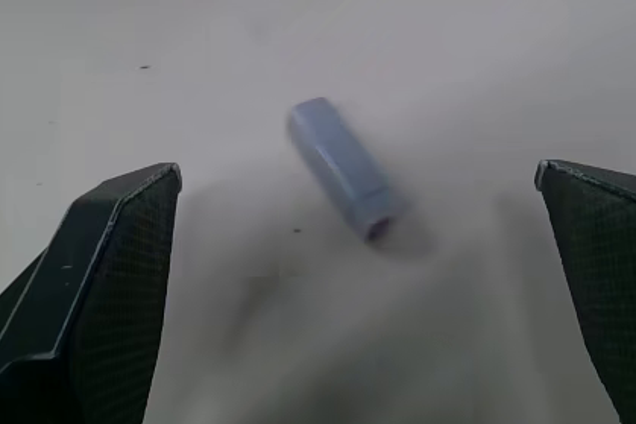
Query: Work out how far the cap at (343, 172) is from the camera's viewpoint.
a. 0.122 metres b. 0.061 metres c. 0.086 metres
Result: a.
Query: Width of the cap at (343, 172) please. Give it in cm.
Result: 1.2 centimetres
